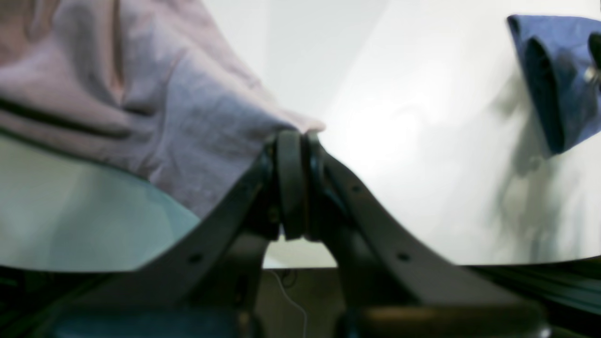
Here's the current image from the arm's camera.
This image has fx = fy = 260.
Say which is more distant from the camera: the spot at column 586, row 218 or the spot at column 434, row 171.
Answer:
the spot at column 586, row 218
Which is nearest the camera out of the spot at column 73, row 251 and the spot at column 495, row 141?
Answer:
the spot at column 73, row 251
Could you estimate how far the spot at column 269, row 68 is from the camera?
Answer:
roughly 250 mm
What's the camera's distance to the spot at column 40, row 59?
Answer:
roughly 169 mm
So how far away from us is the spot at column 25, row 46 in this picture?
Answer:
roughly 169 mm
